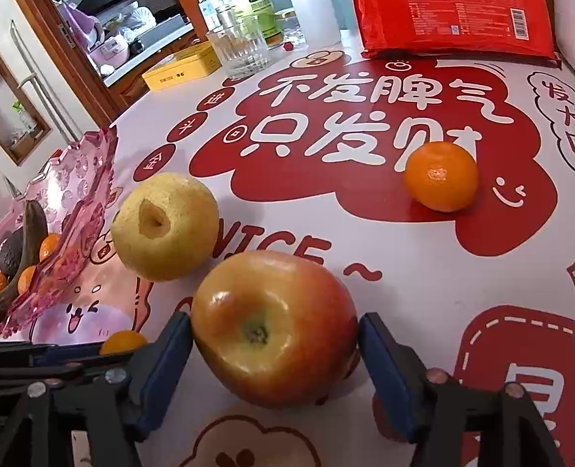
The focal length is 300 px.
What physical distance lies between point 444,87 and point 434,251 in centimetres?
20.4

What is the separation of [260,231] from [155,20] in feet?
5.93

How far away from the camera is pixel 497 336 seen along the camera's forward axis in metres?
0.11

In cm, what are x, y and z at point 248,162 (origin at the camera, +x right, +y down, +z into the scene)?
(-3.4, -6.2, 24.9)

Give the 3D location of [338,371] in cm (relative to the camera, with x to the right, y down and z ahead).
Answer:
(1.8, 4.9, 9.6)

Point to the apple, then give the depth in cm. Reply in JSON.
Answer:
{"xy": [274, 327], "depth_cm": 9.4}

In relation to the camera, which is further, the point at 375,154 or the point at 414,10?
the point at 414,10

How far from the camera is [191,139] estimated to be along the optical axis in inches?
12.39

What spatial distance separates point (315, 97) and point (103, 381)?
11.99 inches

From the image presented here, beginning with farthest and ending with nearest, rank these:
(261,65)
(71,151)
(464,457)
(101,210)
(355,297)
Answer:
(261,65), (71,151), (101,210), (355,297), (464,457)

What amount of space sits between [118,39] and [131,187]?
1.34 metres

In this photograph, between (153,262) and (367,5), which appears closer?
(153,262)

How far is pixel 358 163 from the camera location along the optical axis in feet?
0.69

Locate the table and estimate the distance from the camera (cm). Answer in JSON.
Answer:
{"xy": [442, 293], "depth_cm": 13.4}

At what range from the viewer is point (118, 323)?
0.597 feet

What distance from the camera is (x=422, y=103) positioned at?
9.31 inches

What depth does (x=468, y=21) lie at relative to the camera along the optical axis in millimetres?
231

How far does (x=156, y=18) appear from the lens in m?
1.32

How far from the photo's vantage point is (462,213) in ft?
0.52
